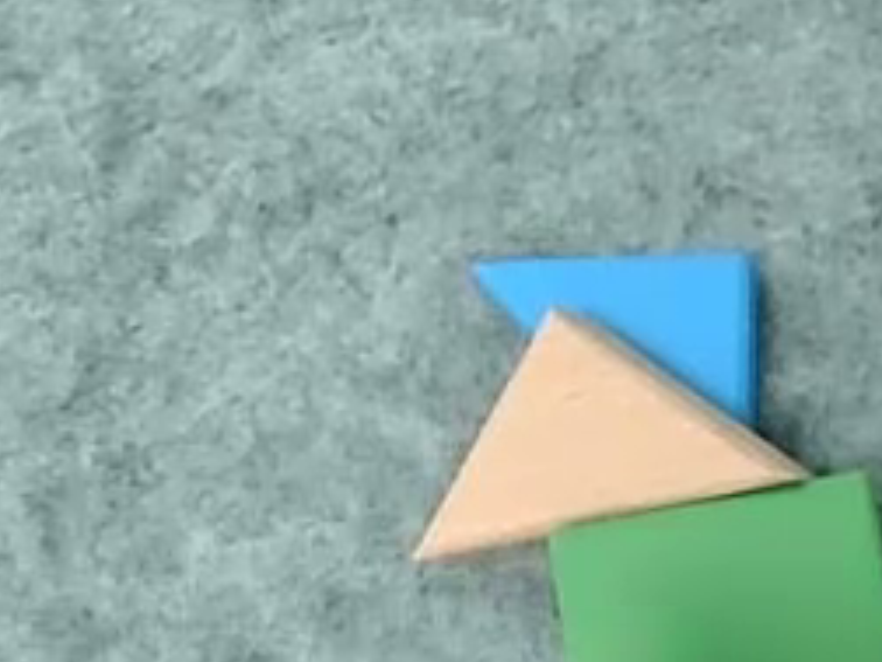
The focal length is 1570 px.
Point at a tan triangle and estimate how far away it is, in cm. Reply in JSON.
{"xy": [586, 439], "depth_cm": 15.6}
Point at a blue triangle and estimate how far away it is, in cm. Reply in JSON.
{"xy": [680, 309], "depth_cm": 16.6}
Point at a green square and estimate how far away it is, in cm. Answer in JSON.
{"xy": [733, 625], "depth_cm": 15.0}
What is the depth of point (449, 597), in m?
0.169
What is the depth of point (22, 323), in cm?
19.1
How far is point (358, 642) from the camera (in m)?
0.170
